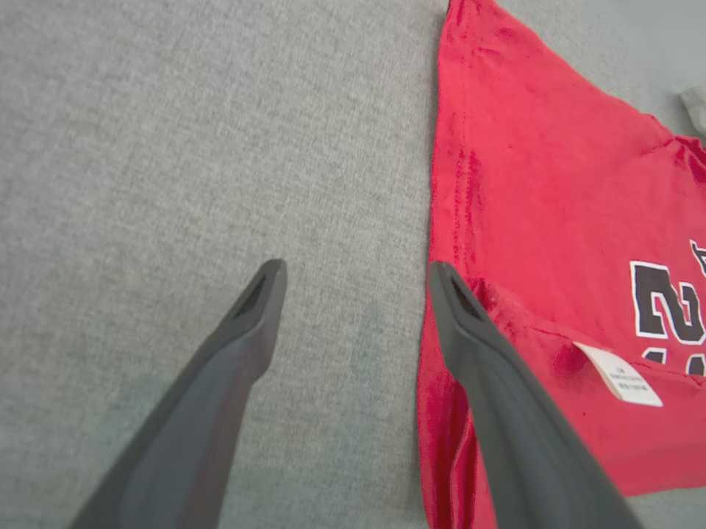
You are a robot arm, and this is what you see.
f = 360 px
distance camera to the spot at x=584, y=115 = 20.9 cm.
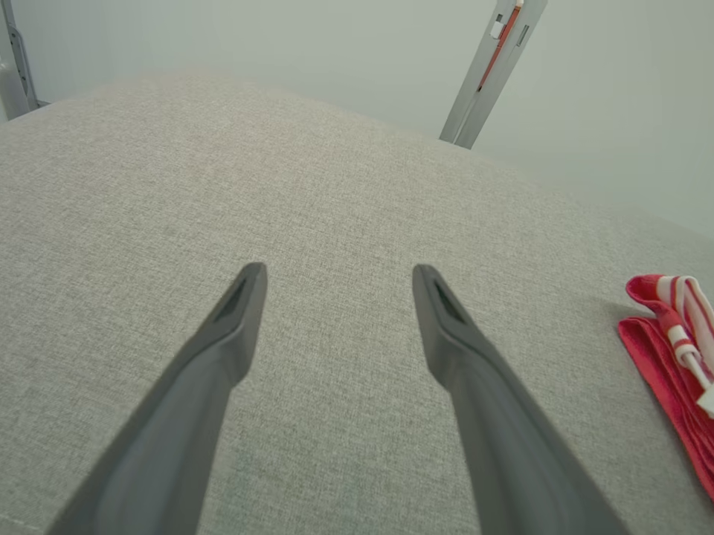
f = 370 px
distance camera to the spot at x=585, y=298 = 27.6 cm.
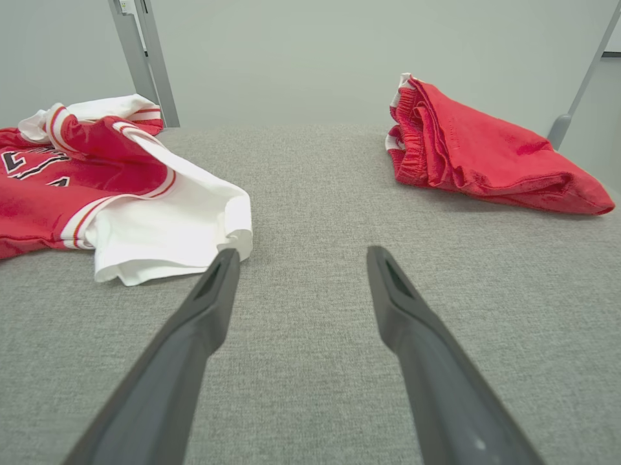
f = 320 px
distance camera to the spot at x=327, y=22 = 62.6 cm.
